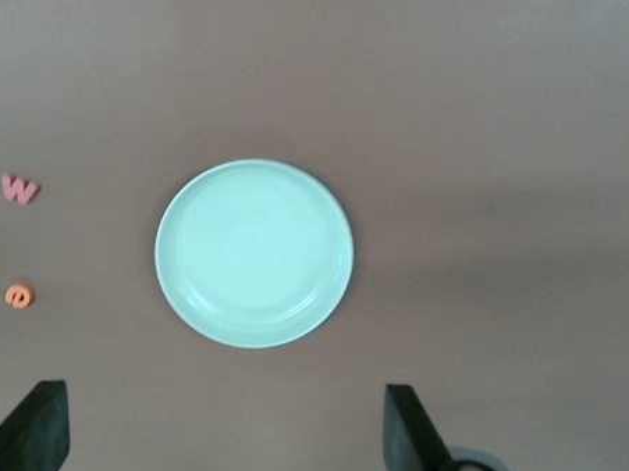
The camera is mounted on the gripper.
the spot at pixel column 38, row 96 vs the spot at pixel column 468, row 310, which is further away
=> The spot at pixel column 468, row 310
